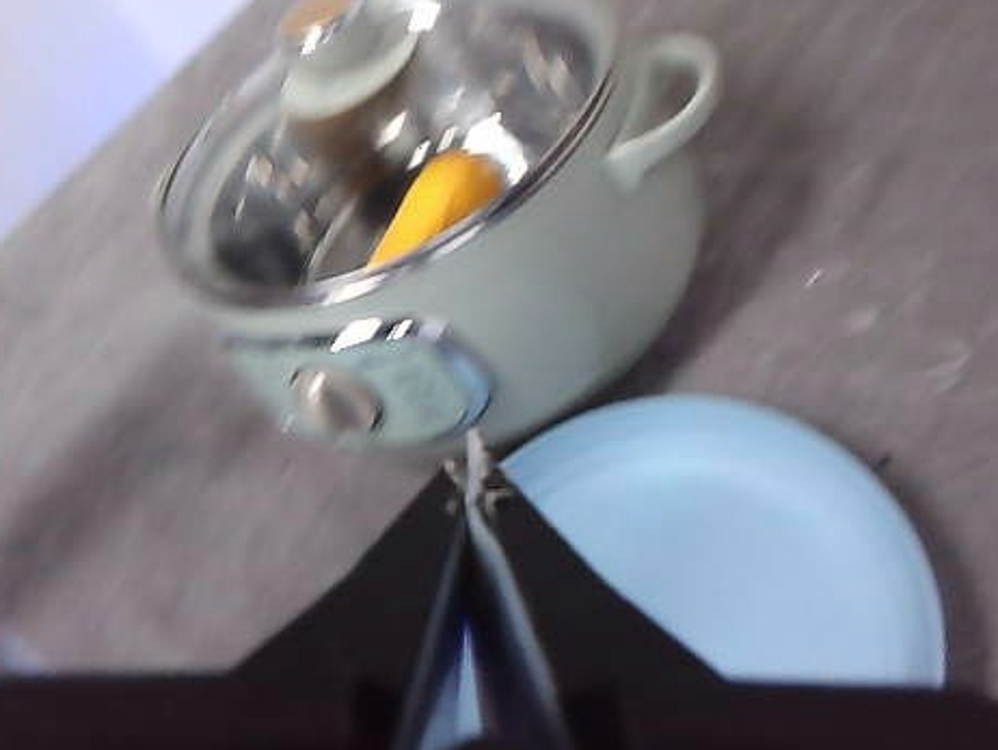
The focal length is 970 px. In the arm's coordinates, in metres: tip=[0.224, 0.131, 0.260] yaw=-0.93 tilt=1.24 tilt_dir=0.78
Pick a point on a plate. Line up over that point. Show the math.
Plate: at (711, 541)
Going straight down, the gripper lands: below the picture
Error right in the picture ≈ 0.007 m
Error up in the picture ≈ 0.142 m
Picture right, in the arm's axes = (cos(yaw), sin(yaw)) = (cos(-0.93), sin(-0.93)) = (0.598, -0.802)
Picture up, in the arm's axes = (-sin(yaw), cos(yaw)) = (0.802, 0.598)
Move = error right * picture right + error up * picture up = 0.007 * (0.598, -0.802) + 0.142 * (0.802, 0.598) = (0.118, 0.079) m
Target = tip + move = (0.224, 0.131) + (0.118, 0.079) = (0.342, 0.210) m
Length of the move = sqrt(0.118^2 + 0.079^2) = 0.142 m
Lined up to begin with (within 0.02 m)? 0.142 >= 0.02, so no
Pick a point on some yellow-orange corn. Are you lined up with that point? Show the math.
Yellow-orange corn: at (433, 199)
Going straight down, the gripper lands: below the picture
Error right in the picture ≈ -0.083 m
Error up in the picture ≈ 0.309 m
Picture right, in the arm's axes = (cos(yaw), sin(yaw)) = (cos(-0.93), sin(-0.93)) = (0.598, -0.802)
Picture up, in the arm's axes = (-sin(yaw), cos(yaw)) = (0.802, 0.598)
Move = error right * picture right + error up * picture up = -0.083 * (0.598, -0.802) + 0.309 * (0.802, 0.598) = (0.198, 0.251) m
Target = tip + move = (0.224, 0.131) + (0.198, 0.251) = (0.422, 0.382) m
Length of the move = sqrt(0.198^2 + 0.251^2) = 0.320 m
Lined up (within 0.02 m)? 0.320 >= 0.02, so no
